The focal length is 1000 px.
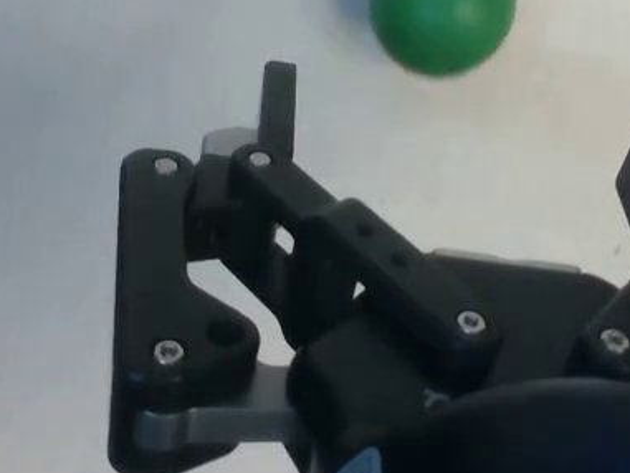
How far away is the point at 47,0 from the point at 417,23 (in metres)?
0.122

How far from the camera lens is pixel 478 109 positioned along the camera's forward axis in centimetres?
35.3

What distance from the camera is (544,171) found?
0.370m

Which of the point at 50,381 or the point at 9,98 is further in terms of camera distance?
the point at 50,381

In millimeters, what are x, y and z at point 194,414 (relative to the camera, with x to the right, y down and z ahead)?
(-17, 25, 143)

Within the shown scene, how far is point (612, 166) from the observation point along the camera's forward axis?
369mm

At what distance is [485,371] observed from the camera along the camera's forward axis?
0.442 feet

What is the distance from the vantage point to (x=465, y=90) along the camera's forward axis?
13.72 inches

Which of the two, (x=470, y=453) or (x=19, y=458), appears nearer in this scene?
(x=470, y=453)

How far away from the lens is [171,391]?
138 mm

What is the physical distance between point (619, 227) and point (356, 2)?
5.51 inches

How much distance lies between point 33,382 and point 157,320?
12.40 inches

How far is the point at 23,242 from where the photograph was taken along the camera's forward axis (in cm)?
39.1

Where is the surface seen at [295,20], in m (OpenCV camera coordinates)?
(-0.006, -0.071, 0.332)

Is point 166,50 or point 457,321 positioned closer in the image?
point 457,321

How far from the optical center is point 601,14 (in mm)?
331

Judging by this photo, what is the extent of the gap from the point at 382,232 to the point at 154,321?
0.037m

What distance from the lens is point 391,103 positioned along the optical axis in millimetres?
352

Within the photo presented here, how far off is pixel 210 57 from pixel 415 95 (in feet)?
0.235

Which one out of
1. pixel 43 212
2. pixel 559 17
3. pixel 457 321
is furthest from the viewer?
pixel 43 212

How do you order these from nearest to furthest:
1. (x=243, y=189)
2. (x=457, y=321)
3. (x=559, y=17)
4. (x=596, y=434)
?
(x=596, y=434) < (x=457, y=321) < (x=243, y=189) < (x=559, y=17)

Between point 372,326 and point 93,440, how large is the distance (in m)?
0.348

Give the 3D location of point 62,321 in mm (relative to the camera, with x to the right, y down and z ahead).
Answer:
(-104, 35, 418)
